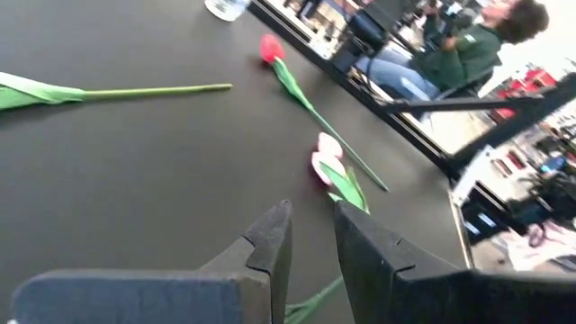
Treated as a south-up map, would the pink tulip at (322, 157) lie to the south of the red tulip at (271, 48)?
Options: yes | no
no
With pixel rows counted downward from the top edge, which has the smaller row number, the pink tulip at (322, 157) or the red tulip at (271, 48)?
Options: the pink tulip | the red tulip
the red tulip
